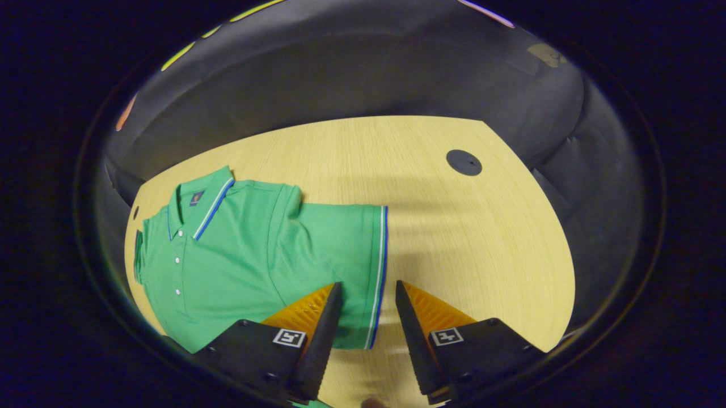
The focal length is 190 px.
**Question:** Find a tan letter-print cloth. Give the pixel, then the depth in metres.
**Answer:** Not visible.

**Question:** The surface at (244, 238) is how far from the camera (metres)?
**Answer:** Roughly 0.165m.

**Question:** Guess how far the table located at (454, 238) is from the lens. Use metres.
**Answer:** Roughly 0.160m.

